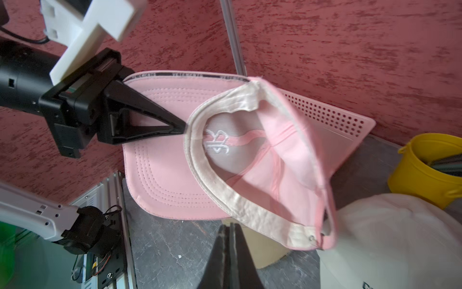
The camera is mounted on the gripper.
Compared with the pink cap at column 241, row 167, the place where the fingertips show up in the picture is lower.
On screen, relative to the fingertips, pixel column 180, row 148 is higher.
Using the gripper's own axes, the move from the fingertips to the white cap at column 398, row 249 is 232 millimeters right, 134 millimeters down and 76 millimeters forward.
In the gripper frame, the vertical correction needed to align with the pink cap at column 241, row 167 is 49 millimeters down.
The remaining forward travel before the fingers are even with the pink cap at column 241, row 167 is 132 millimeters.
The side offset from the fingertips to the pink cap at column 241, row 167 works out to 18 millimeters right.
